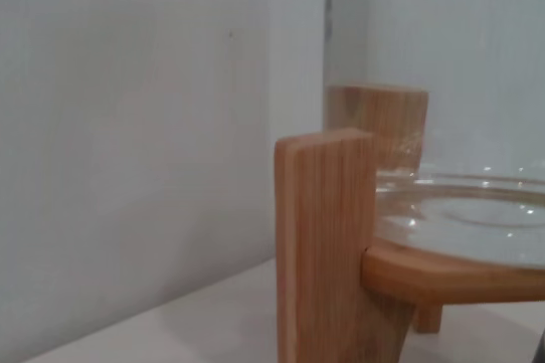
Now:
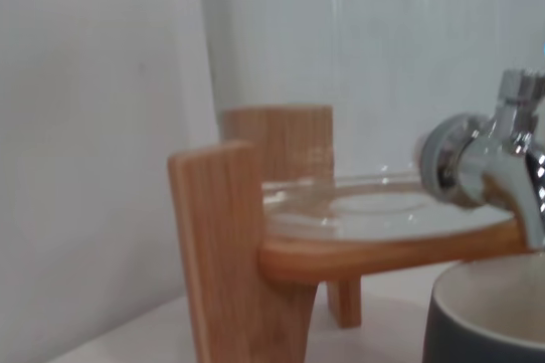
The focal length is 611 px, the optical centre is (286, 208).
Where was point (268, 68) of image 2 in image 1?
[402, 48]
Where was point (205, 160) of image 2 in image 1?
[319, 150]
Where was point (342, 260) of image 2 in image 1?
[464, 283]
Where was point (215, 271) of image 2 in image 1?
[313, 276]
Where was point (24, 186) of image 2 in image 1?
[100, 144]
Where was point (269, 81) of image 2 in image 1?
[400, 63]
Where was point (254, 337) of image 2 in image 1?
[345, 351]
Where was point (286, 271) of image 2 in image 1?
[394, 286]
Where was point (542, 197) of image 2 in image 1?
out of view
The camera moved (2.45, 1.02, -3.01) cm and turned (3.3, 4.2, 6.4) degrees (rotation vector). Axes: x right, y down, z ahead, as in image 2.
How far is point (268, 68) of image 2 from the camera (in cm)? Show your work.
Same point in image 1: (402, 48)
Lens distortion: small
Corrected for the turn = (402, 48) rotated by (-3.3, -4.2, -6.4) degrees = (339, 77)
Shift in x = 339 − 268 = 71 px
Pixels from centre = 339 − 286 = 53 px
Depth = (focal length × move right − pixels from centre × move ahead) ÷ shift = (611 × 2.45 − 53 × (-3.01)) ÷ 71 = (1496.95 − (-159.53)) ÷ 71 = 1656.48 ÷ 71 = 23.3 cm
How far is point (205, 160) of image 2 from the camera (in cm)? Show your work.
Same point in image 1: (319, 150)
Lens distortion: small
Corrected for the turn = (319, 150) rotated by (-3.3, -4.2, -6.4) degrees = (270, 185)
Shift in x = 270 − 205 = 65 px
Pixels from centre = 270 − 286 = -16 px
Depth = (focal length × move right − pixels from centre × move ahead) ÷ shift = (611 × 2.45 − (-16) × (-3.01)) ÷ 65 = (1496.95 − 48.16) ÷ 65 = 1448.79 ÷ 65 = 22.3 cm
